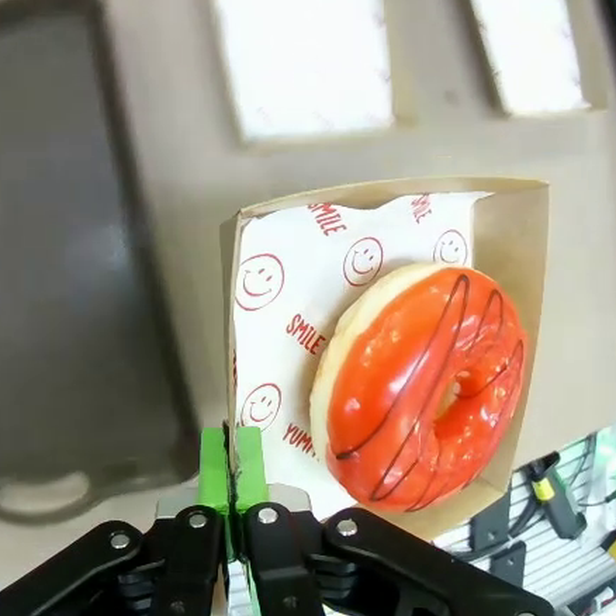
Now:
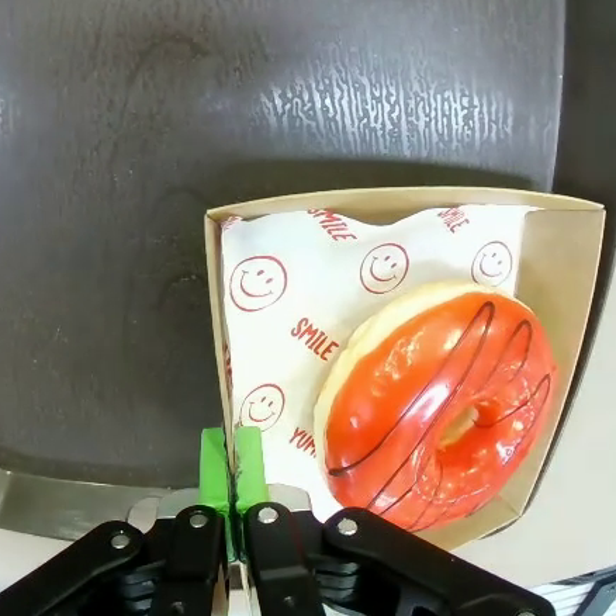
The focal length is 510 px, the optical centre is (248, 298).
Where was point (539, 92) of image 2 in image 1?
[115, 229]
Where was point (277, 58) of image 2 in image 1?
out of view
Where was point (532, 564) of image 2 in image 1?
hidden
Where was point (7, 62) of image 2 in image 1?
out of view
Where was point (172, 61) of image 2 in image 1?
out of view
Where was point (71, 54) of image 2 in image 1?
out of view
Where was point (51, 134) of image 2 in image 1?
out of view
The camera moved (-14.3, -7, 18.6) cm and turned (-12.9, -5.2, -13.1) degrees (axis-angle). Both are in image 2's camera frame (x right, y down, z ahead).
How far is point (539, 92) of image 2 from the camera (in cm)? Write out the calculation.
Same point in image 1: (115, 229)
Lens distortion: too large to triangulate
Estimated depth ≈ 14.9 cm
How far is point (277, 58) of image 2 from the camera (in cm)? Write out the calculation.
Same point in image 1: out of view, so can't triangulate
Estimated depth ≈ 14.9 cm
